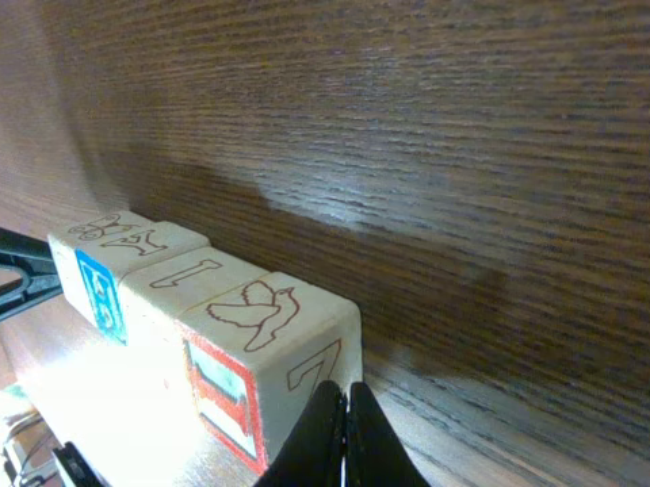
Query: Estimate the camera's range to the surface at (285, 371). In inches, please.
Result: approx. 3.5 in
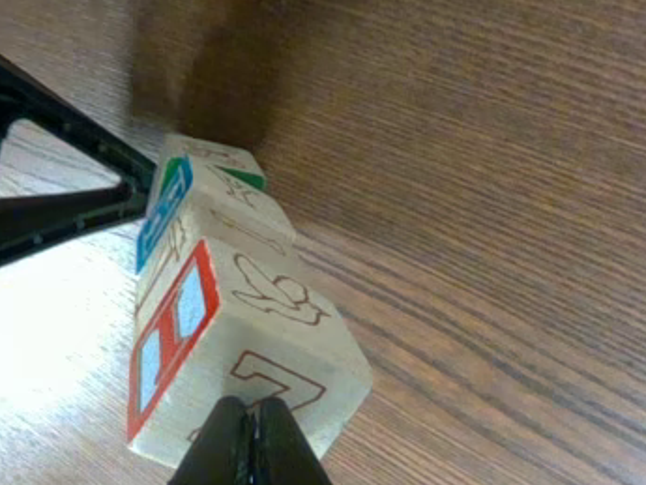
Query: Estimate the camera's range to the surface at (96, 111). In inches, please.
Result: approx. 8.9 in
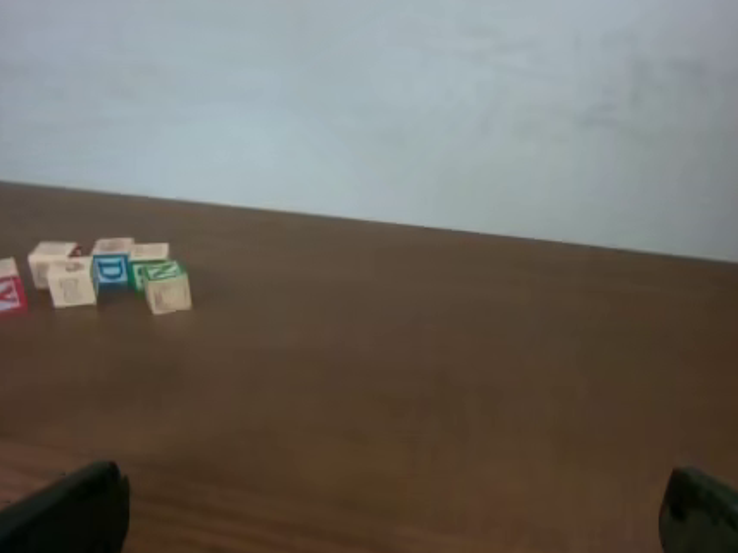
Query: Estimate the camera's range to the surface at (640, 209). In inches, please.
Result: approx. 22.8 in
